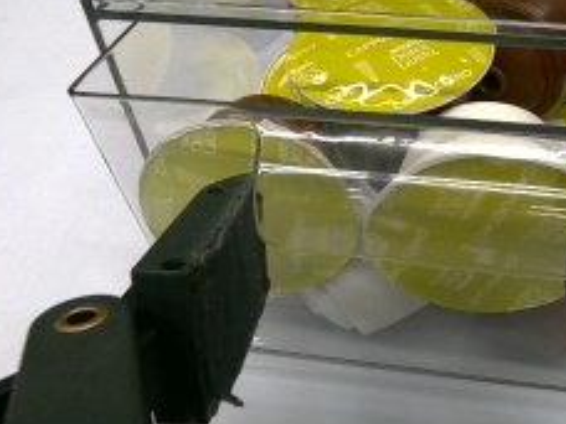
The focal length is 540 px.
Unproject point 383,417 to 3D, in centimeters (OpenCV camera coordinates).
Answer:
(3.1, 6.3, 16.3)

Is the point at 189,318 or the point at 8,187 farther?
the point at 8,187

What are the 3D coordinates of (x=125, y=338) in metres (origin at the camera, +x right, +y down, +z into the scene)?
(-0.018, 0.015, 0.068)

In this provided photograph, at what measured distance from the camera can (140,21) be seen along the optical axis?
0.123 metres

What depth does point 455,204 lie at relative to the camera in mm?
85

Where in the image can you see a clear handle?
(433,152)

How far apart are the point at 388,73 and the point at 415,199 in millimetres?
45

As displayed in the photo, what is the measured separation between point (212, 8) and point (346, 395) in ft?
0.400

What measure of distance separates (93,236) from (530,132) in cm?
19.0

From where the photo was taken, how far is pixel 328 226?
0.308 feet

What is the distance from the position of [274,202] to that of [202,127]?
1.8 centimetres

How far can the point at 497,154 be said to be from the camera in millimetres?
83

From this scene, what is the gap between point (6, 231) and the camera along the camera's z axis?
0.242 m

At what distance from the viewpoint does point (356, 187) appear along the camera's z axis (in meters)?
0.089

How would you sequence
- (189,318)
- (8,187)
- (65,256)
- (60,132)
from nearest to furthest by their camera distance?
(189,318) → (65,256) → (8,187) → (60,132)

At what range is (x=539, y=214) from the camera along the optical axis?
0.267 ft

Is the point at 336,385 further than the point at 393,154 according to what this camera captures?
Yes

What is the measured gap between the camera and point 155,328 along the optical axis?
7.4 cm
